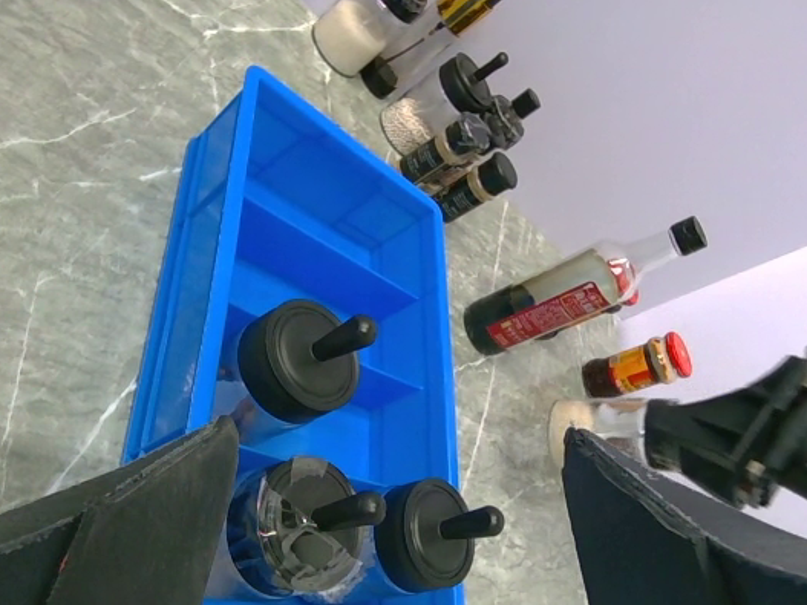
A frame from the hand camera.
How far should the hand move laterally to line up with the blue tray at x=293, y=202? [cm] A rough figure will do.
Answer: 11 centimeters left, roughly.
How far ahead along the tool axis is the blue tray from the TCP? [cm] A rough figure will do.
Answer: The blue tray: 34 centimeters.
